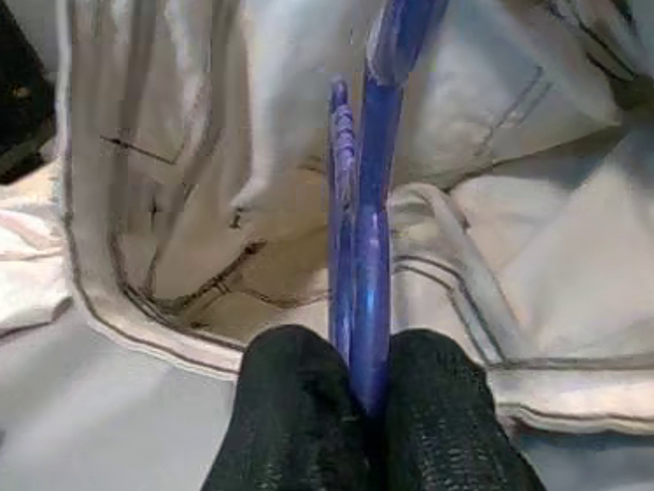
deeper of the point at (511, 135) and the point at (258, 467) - The point at (511, 135).
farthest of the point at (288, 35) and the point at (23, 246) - The point at (23, 246).
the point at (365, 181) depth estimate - 3.6 in.
